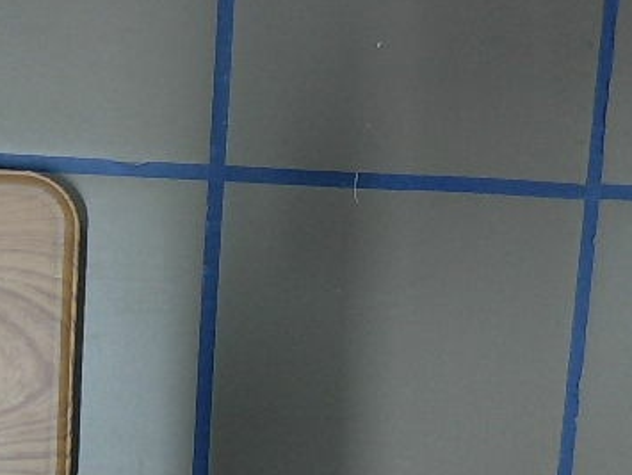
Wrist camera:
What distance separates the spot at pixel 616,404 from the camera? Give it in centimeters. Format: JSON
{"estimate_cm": 57}
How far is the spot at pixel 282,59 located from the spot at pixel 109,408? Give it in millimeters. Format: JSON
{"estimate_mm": 243}
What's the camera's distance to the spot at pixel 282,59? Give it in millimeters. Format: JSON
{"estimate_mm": 508}
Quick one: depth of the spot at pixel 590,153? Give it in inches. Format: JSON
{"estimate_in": 22}
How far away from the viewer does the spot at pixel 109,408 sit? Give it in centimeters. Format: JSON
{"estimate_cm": 51}
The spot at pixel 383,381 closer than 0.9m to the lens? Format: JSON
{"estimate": true}
